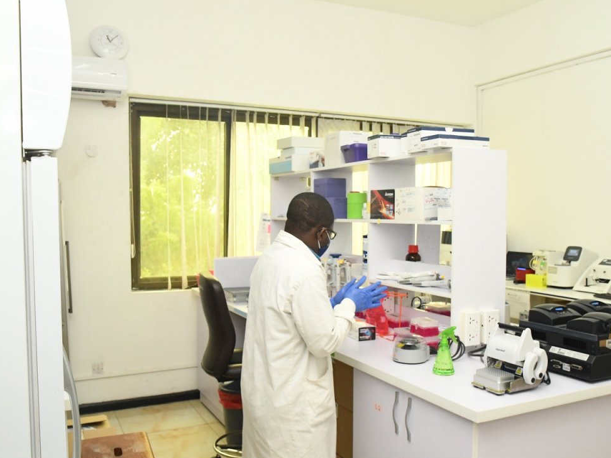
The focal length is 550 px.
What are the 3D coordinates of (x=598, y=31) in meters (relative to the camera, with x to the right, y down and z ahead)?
(2.17, -1.47, 4.19)

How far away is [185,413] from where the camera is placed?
12.8 ft

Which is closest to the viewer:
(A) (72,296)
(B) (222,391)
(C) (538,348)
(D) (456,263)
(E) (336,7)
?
(C) (538,348)

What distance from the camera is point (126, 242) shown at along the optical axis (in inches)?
156

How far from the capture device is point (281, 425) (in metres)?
2.07

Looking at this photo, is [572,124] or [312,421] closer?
[312,421]

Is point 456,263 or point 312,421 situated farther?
point 456,263

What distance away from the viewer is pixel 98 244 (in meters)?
3.87

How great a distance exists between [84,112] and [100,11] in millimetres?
700

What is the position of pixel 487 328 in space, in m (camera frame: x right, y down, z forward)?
(0.81, 0.45, 2.49)

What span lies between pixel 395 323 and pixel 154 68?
248 centimetres

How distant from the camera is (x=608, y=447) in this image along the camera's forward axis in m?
2.12

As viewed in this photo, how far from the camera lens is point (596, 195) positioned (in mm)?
4250

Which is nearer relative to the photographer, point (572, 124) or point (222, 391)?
point (222, 391)

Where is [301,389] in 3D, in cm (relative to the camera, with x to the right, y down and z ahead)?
(-2, 61, 208)

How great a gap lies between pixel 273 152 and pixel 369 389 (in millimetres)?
2577

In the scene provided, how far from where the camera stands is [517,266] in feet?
15.1

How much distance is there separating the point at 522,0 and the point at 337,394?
12.1 feet

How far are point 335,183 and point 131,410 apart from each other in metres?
2.21

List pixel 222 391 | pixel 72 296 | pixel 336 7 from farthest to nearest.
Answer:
pixel 336 7
pixel 72 296
pixel 222 391

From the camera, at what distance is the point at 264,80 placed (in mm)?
4350

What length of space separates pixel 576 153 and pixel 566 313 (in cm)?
252

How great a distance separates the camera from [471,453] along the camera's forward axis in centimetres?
180
